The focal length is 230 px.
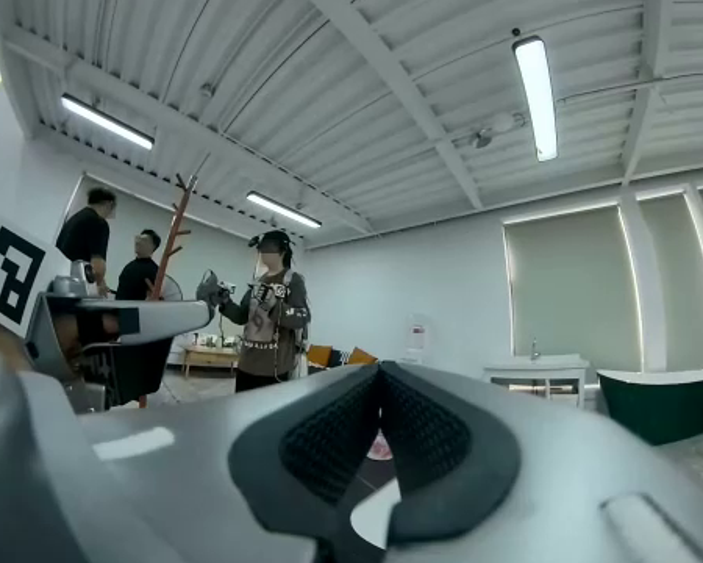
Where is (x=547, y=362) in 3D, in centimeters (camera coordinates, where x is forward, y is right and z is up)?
(198.1, 202.1, -93.0)

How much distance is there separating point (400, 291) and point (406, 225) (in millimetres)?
1040

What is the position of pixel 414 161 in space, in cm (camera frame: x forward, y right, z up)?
(233.3, 69.2, 132.3)

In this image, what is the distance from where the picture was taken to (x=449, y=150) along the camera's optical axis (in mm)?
1889

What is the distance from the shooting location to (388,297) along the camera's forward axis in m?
3.744

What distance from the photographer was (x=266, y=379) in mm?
1479

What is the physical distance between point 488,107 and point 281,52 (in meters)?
1.715

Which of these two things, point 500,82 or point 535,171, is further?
point 535,171

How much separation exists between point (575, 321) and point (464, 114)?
8.510ft

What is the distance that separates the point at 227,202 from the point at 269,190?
1.101 meters

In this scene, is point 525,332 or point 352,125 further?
point 525,332

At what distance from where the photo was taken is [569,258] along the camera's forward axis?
7.106 ft

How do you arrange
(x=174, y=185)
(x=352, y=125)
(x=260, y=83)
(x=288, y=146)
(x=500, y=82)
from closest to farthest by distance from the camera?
(x=500, y=82), (x=260, y=83), (x=352, y=125), (x=288, y=146), (x=174, y=185)

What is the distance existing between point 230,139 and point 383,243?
2.775 metres

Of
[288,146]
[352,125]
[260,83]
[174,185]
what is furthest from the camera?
[174,185]

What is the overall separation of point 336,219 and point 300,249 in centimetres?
137.6

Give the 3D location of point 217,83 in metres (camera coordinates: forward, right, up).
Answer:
(1.482, -1.213, 1.630)

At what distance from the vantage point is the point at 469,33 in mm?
894

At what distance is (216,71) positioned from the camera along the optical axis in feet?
4.454

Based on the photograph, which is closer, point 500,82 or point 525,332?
point 500,82

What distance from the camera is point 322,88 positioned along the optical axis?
1531 mm

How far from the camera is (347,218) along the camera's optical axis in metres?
3.641

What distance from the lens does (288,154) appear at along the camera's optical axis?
241.0cm
